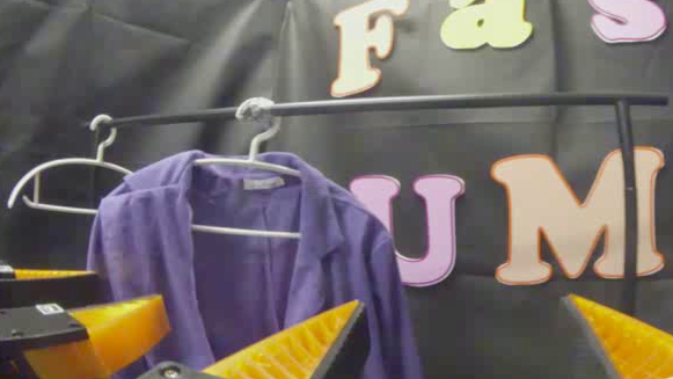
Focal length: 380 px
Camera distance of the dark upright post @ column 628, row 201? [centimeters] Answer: 30.9 cm
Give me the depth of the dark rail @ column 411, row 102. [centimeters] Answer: 41.6 cm
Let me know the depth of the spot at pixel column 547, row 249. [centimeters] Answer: 63.7 cm
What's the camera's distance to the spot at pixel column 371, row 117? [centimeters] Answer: 92.5 cm
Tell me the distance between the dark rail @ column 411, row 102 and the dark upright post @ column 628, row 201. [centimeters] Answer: 28.6 cm
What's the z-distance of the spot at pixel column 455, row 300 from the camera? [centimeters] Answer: 77.2 cm
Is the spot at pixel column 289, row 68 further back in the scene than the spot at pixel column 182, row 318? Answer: Yep
